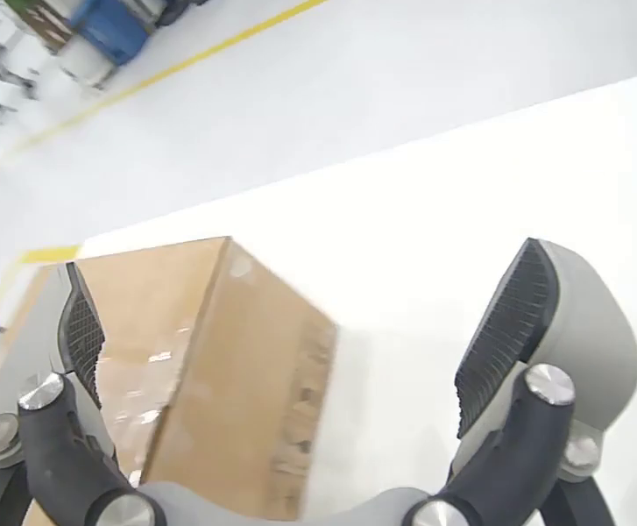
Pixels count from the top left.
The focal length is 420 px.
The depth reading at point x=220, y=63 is 229 cm.
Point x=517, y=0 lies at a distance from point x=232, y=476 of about 166 cm.
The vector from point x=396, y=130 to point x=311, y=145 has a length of 33 cm.
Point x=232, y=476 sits 29 cm from the camera.
